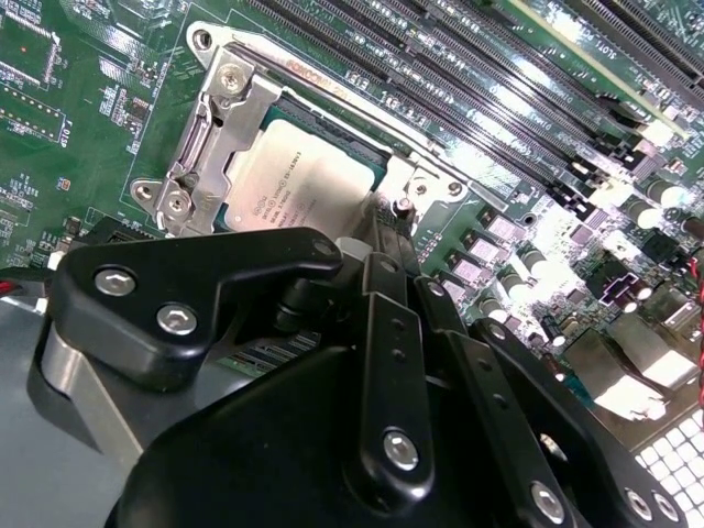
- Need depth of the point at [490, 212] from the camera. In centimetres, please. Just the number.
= 16
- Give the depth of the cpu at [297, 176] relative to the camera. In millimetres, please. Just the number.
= 143
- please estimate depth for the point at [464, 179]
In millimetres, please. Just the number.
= 152
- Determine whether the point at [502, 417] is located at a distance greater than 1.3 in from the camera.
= yes
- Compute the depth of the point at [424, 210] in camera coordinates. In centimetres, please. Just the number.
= 15
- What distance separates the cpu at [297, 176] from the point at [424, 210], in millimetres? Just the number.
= 46
